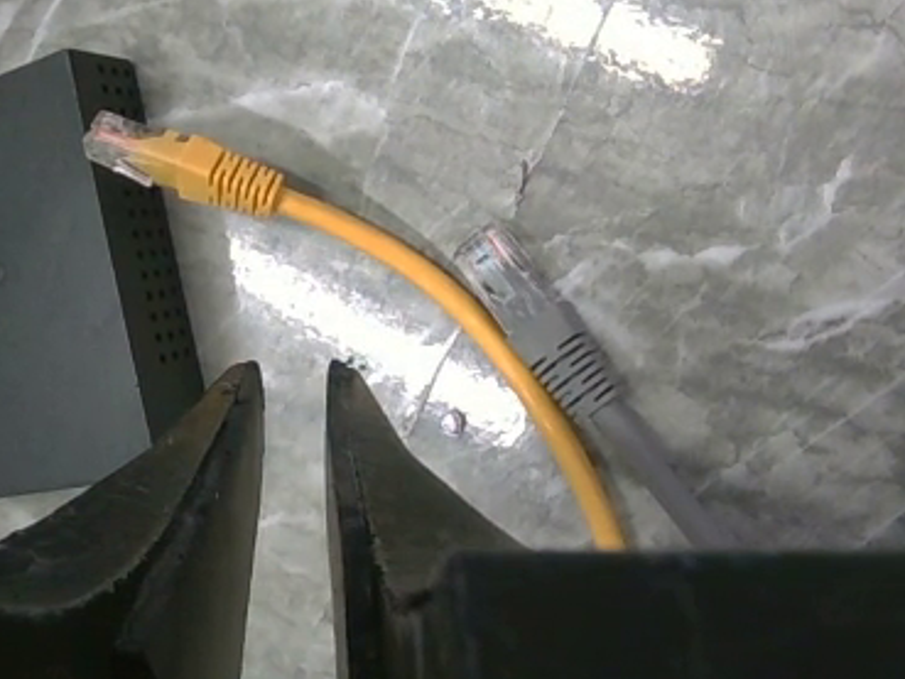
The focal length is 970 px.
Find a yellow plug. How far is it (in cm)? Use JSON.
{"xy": [204, 175], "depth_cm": 20.4}
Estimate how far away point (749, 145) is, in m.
0.181
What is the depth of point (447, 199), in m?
0.208
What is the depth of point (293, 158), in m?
0.223
